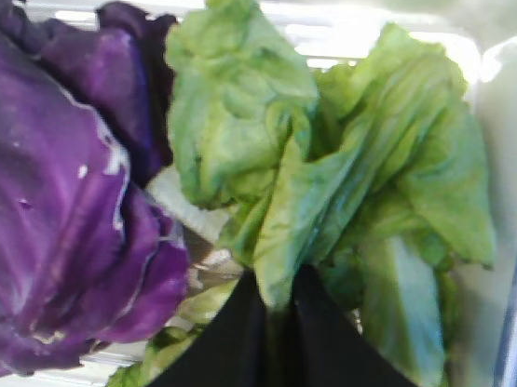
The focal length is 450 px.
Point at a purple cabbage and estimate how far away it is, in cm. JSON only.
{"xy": [86, 260], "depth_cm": 10.8}
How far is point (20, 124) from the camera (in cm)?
10.2
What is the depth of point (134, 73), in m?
0.10
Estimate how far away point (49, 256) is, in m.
0.11
